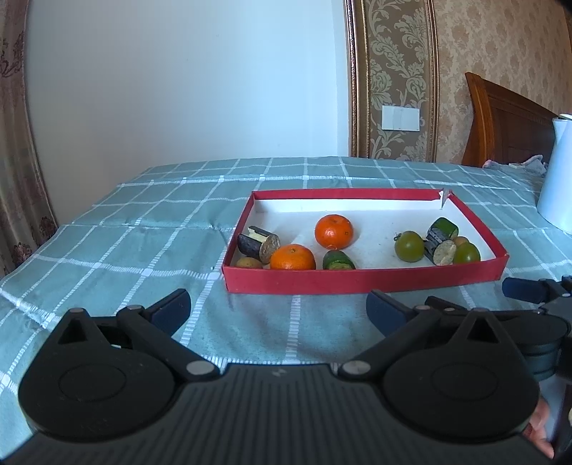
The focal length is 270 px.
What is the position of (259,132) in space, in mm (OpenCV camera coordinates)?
(-67, -320, 873)

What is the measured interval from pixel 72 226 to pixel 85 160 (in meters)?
0.571

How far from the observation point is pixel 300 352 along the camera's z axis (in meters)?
0.187

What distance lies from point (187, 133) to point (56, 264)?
0.656 meters

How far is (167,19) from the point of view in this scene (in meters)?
0.634

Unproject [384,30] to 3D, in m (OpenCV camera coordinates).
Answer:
(0.367, -0.674, 0.682)

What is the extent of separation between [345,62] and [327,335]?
843mm

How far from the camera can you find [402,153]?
0.899 m

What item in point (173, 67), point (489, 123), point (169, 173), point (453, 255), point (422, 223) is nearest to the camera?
point (453, 255)

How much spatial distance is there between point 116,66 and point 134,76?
9.2cm

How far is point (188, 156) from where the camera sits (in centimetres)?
86.8

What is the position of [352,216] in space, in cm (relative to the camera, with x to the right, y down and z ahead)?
(10.5, -1.3, 37.1)

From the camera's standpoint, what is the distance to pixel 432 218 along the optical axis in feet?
1.169

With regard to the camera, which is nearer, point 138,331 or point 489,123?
point 138,331

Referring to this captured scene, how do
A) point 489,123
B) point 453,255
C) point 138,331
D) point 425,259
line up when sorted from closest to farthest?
point 138,331 < point 453,255 < point 425,259 < point 489,123

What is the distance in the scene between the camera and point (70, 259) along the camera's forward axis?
11.99 inches

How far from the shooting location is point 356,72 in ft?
2.407

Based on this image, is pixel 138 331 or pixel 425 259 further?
pixel 425 259

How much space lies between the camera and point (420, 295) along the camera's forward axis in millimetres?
227

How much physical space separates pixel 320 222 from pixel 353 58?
27.58 inches

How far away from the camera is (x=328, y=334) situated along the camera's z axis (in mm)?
202

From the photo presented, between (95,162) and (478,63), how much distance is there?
170.6cm

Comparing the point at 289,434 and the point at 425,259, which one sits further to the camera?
the point at 425,259
